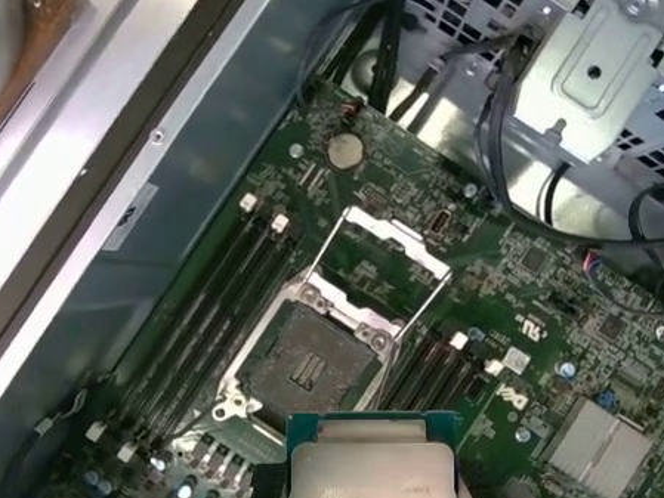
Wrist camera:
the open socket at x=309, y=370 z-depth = 327 mm
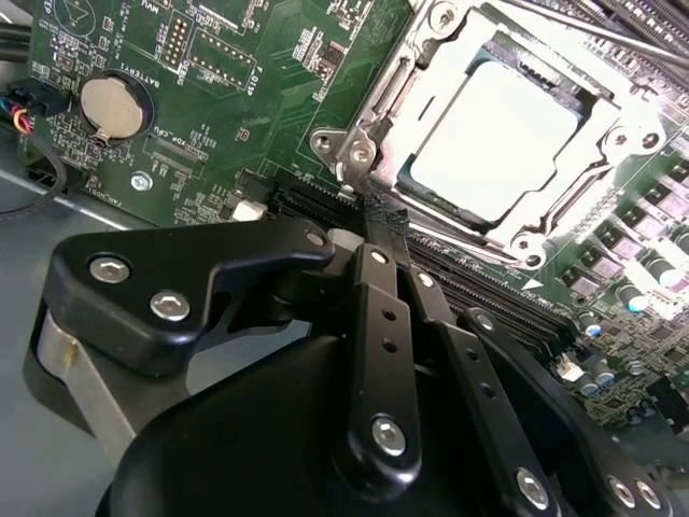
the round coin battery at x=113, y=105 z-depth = 137 mm
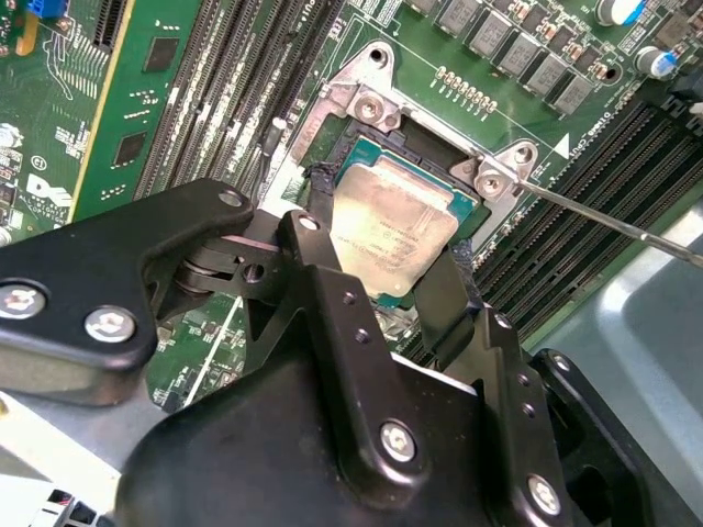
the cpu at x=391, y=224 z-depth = 142 mm
